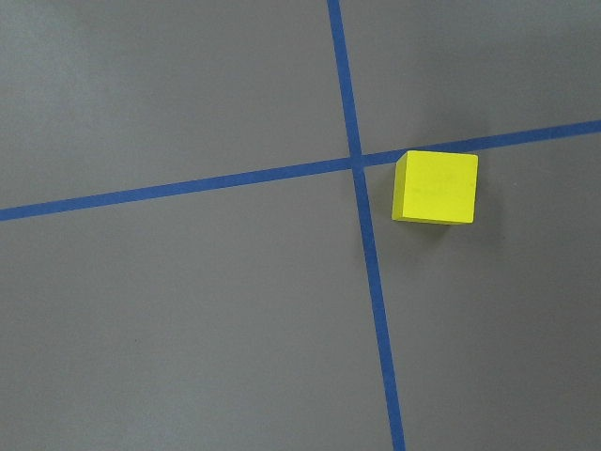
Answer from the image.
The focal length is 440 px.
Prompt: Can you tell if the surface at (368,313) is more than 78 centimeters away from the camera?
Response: no

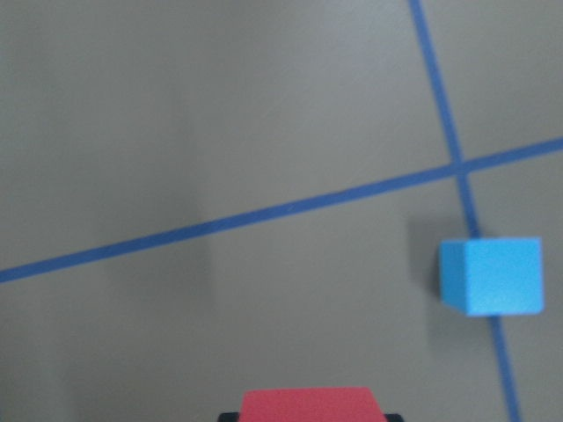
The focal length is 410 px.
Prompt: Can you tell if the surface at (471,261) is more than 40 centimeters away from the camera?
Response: no

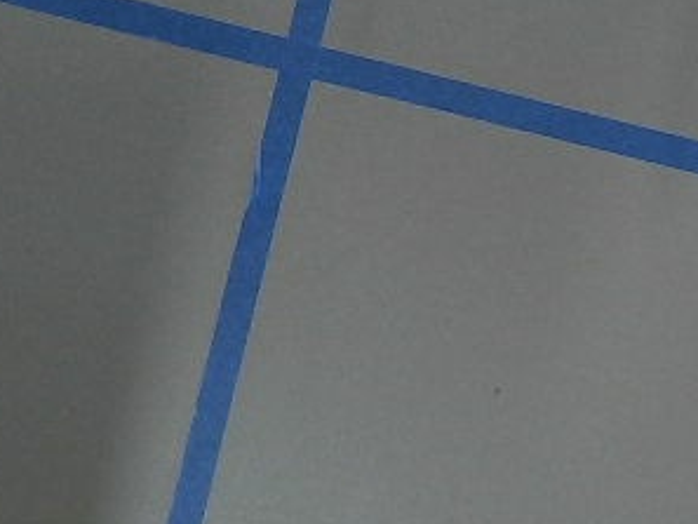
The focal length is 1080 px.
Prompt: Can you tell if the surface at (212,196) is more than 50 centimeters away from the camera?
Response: no

